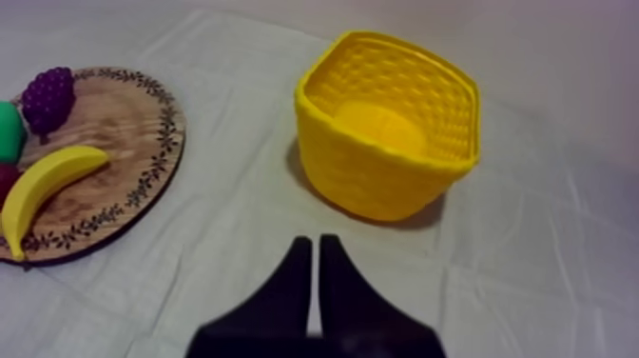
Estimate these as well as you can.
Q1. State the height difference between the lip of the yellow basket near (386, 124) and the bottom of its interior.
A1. 4.2 inches

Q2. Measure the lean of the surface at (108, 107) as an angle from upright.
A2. 84°

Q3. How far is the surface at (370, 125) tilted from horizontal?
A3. 5°

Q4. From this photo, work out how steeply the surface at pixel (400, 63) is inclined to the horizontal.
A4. 84°

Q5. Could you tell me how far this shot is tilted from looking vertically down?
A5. 42°

